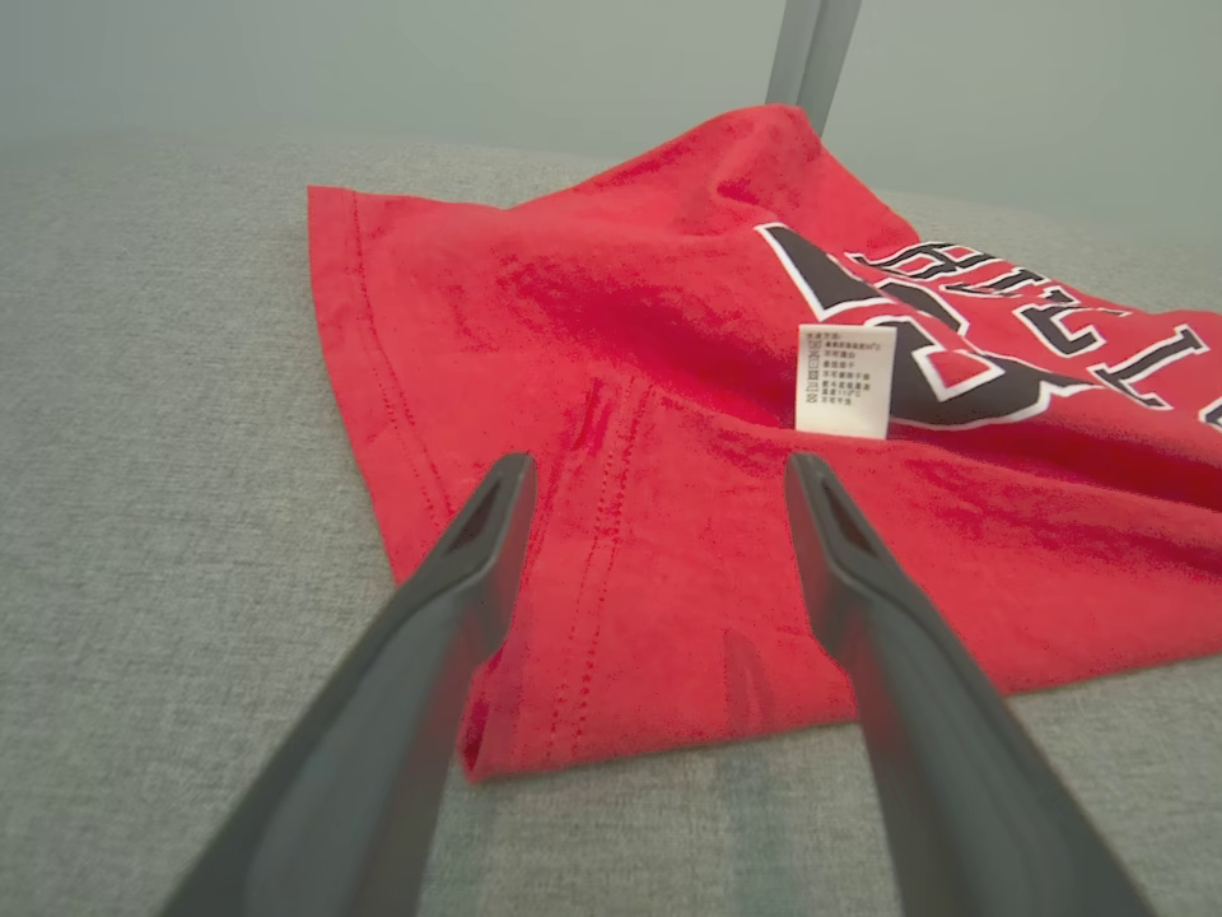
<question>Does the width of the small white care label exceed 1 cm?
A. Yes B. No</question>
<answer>A</answer>
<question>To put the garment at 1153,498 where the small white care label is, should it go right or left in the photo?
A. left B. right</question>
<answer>A</answer>
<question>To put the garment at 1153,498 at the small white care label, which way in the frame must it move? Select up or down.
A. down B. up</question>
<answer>B</answer>
